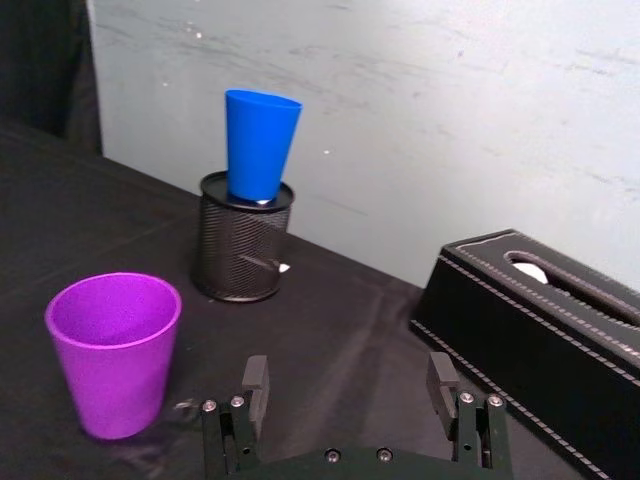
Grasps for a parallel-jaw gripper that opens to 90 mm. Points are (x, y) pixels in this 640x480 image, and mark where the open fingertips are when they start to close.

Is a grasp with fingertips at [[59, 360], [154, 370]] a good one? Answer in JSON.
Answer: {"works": false, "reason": "too_narrow"}

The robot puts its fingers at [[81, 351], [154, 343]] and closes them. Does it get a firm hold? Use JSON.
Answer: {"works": false, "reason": "too_narrow"}

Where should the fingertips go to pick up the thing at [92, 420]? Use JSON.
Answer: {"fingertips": [[25, 359], [198, 337]]}

